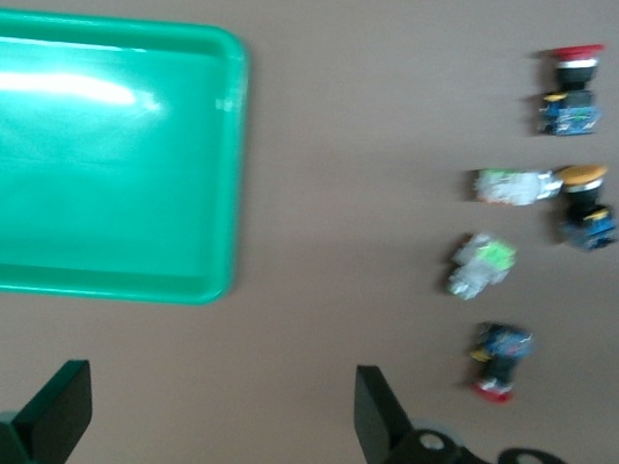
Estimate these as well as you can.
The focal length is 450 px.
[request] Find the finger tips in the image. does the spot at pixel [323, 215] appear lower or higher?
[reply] Higher
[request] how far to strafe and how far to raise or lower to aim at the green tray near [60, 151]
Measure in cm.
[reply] Left by 16.9cm, up by 10.4cm
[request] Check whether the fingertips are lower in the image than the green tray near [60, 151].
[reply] Yes
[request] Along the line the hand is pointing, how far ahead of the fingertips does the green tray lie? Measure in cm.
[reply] Roughly 26.6cm
